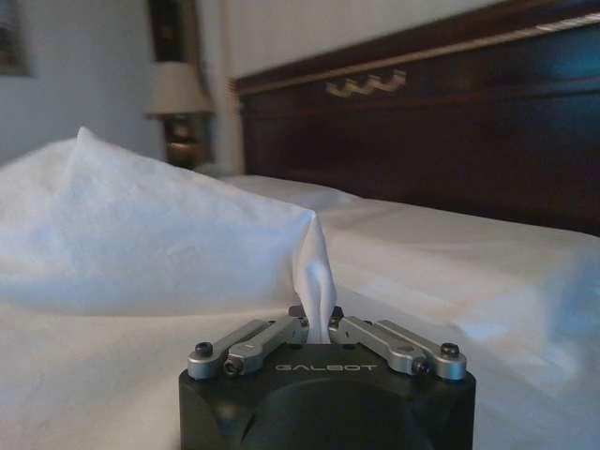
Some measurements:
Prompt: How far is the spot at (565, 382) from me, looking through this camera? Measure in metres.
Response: The depth is 0.477 metres.

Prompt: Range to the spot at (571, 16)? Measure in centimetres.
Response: Approximately 76.6 centimetres.

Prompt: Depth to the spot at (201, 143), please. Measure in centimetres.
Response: Somewhere near 240.4 centimetres.

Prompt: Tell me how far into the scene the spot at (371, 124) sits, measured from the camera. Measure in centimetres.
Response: Around 127.4 centimetres.

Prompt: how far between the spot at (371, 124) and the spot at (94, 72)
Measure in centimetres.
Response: ~279.9 centimetres

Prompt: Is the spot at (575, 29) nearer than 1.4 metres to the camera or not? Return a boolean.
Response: True

